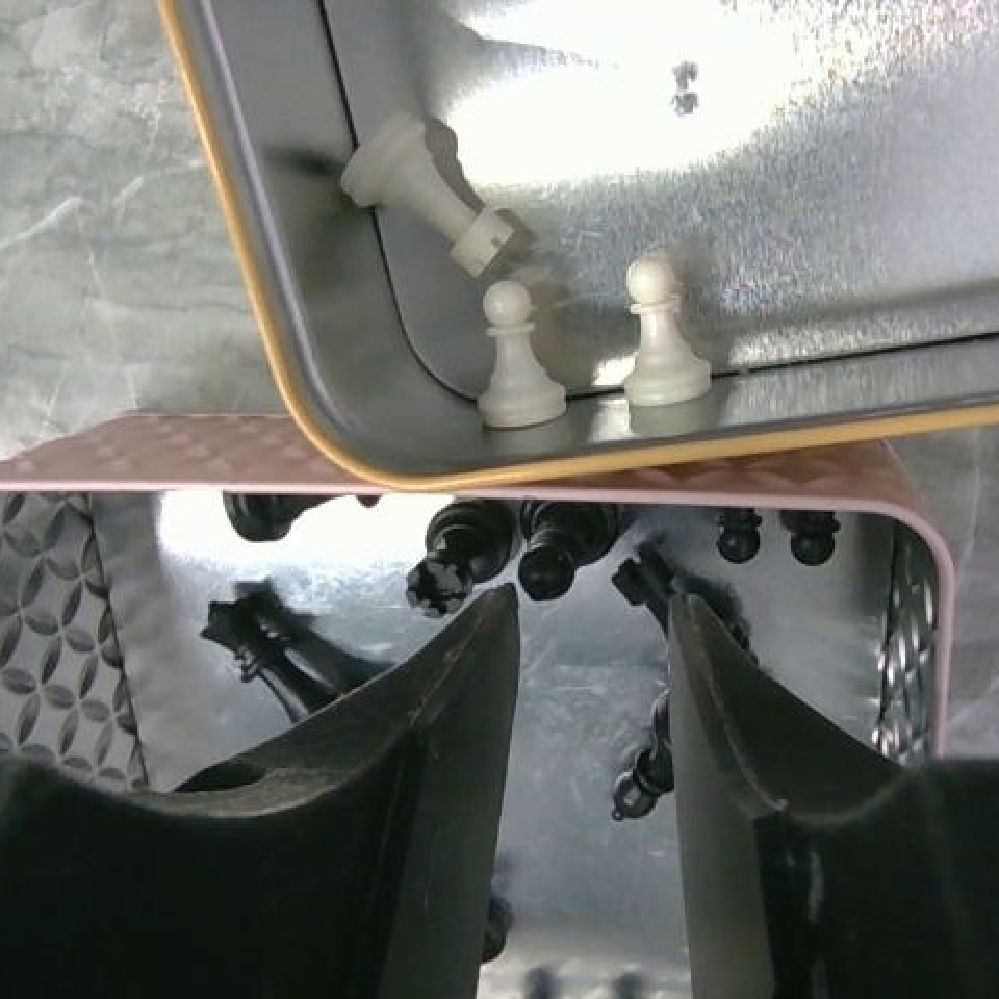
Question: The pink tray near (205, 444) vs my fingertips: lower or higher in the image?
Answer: higher

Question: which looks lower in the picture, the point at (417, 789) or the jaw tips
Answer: the point at (417, 789)

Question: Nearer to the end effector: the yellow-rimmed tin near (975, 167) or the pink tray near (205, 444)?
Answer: pink tray

